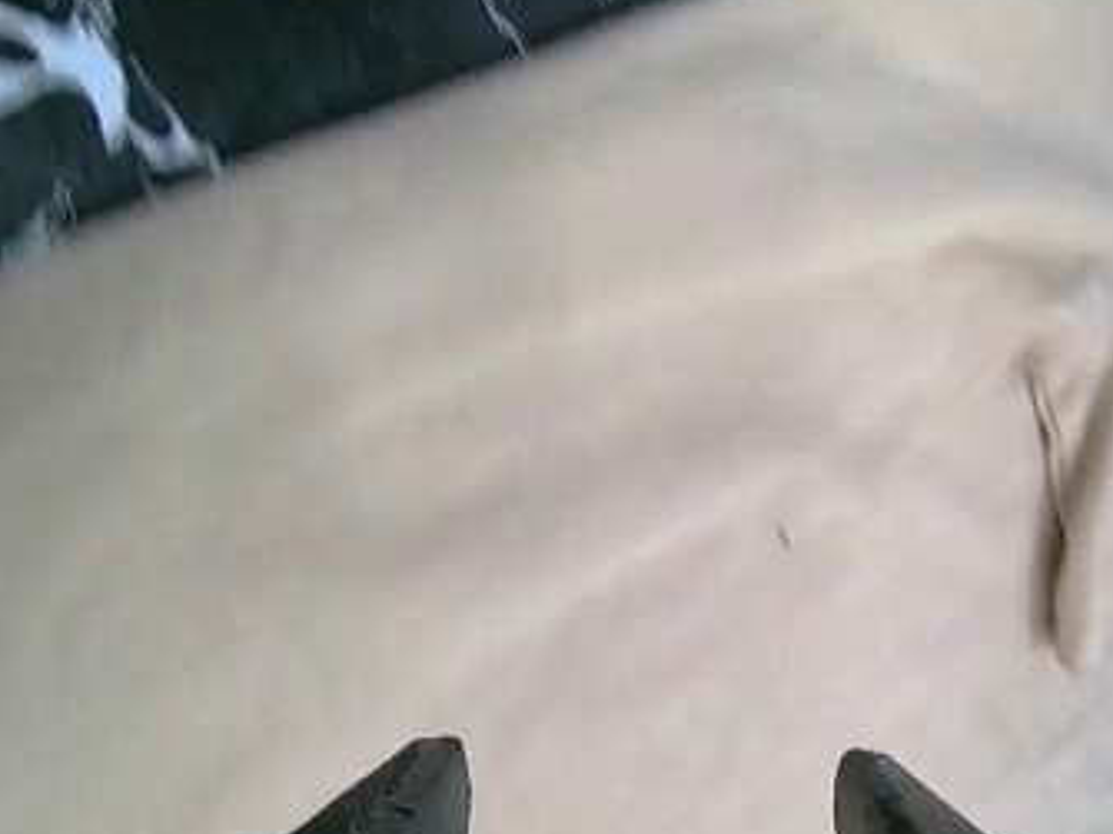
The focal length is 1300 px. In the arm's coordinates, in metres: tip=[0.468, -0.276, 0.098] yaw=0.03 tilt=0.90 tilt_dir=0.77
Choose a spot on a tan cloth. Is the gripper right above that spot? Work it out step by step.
Tan cloth: at (902, 350)
Spot straight below the gripper: (305, 605)
Error right in the picture ≈ 0.144 m
Error up in the picture ≈ 0.031 m
Picture right, in the arm's axes = (cos(yaw), sin(yaw)) = (cos(0.03), sin(0.03)) = (1.000, 0.030)
Picture up, in the arm's axes = (-sin(yaw), cos(yaw)) = (-0.030, 1.000)
Move = error right × picture right + error up × picture up = 0.144 × (1.000, 0.030) + 0.031 × (-0.030, 1.000) = (0.143, 0.035) m
Goal = tip + move = (0.468, -0.276) + (0.143, 0.035) = (0.611, -0.241) m
Distance to move = √(0.143² + 0.035²) = 0.147 m
Lined up (within 0.02 m)? 0.147 ≥ 0.02, so no
